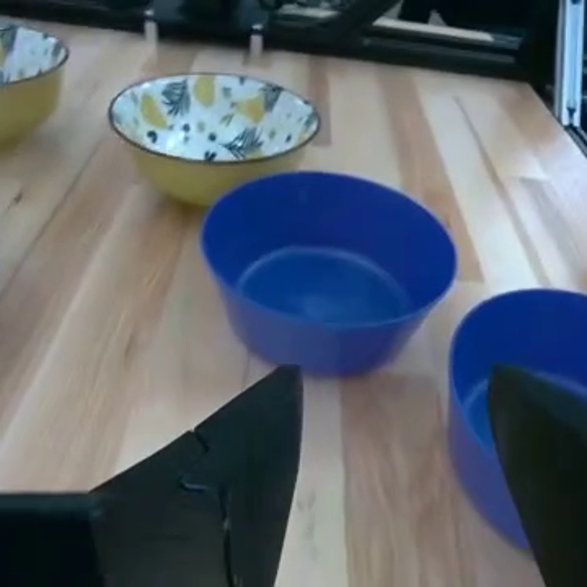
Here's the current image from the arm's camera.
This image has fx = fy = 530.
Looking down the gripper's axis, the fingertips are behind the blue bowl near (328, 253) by 20.5 cm.
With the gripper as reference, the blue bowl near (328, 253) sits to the left.
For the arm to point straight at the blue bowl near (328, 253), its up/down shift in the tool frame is 2.6 cm down.
